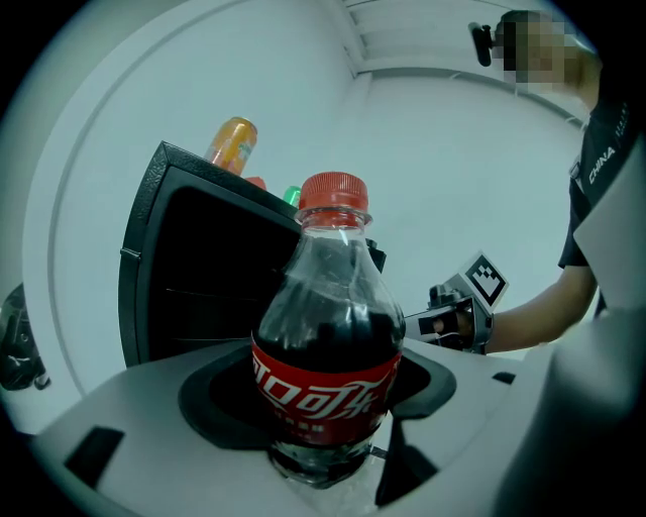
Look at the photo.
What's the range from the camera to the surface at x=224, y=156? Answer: Estimated at 0.175m.
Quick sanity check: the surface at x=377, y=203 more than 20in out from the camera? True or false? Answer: True
